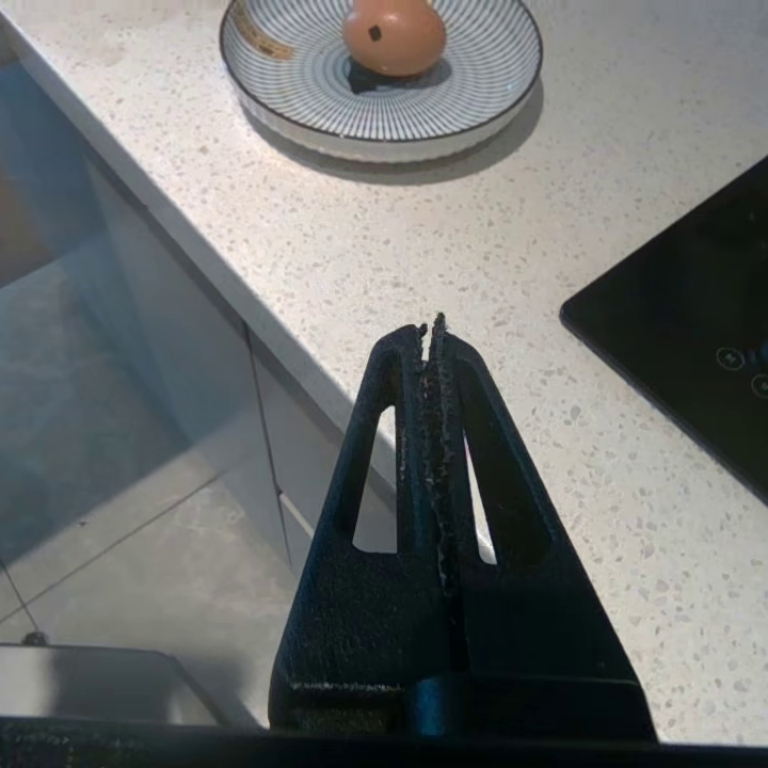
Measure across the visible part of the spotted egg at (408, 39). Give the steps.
True span ≈ 5.6 cm
Edges: (344, 39), (446, 39)
Span in pixels = 446 - 344 = 102 px
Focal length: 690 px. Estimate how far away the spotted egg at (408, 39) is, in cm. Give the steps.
Depth = focal length × true span / span in pixels = 690 × 5.6 / 102 = 37.9 cm
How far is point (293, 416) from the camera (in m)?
0.472
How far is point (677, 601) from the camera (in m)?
0.262
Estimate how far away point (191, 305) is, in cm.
54.1
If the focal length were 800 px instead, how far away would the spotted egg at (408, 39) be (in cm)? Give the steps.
Depth = focal length × true span / span in pixels = 800 × 5.6 / 102 = 43.9 cm
